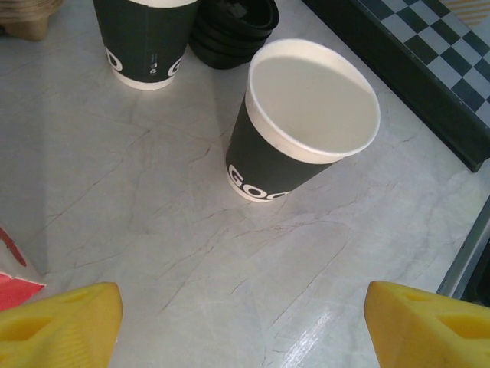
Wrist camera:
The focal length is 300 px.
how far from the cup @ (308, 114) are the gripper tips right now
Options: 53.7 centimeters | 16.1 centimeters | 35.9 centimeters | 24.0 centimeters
16.1 centimeters
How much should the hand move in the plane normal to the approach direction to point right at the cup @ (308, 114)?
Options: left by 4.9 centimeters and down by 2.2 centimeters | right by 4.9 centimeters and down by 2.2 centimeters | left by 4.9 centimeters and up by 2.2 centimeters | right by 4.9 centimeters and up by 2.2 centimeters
right by 4.9 centimeters and up by 2.2 centimeters
